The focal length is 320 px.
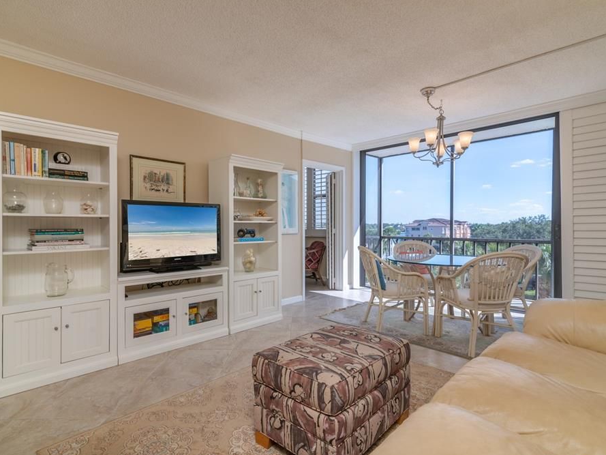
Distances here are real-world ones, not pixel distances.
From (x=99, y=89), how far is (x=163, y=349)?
251cm

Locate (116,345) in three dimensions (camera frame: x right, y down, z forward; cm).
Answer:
(-159, 101, 276)

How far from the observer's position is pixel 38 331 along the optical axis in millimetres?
2384

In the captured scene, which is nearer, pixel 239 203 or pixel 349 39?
pixel 349 39

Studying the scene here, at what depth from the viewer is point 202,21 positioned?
227 centimetres

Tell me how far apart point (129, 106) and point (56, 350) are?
2.27 metres

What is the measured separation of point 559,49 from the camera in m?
2.64

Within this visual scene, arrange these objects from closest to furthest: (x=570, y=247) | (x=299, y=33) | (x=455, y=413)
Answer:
(x=455, y=413) → (x=299, y=33) → (x=570, y=247)

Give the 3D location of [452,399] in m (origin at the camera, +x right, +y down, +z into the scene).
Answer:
(0.58, 0.66, 1.25)

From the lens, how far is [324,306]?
4.71m

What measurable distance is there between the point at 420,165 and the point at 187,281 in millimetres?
4121

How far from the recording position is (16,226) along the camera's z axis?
2.61m

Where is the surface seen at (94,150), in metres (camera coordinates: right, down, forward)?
(-1.90, -0.70, 2.95)

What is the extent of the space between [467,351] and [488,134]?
10.4 ft

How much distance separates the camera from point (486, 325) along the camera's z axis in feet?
11.8

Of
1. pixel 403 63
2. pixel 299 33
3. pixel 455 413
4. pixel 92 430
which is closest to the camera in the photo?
pixel 455 413

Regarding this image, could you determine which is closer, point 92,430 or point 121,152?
point 92,430

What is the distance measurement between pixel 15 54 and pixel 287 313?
3727mm

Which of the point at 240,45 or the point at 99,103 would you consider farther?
the point at 99,103

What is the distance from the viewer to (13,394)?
2260 millimetres

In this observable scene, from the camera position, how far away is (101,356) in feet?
8.77

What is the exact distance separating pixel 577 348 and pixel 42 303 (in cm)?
342

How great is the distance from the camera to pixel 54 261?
2773 millimetres
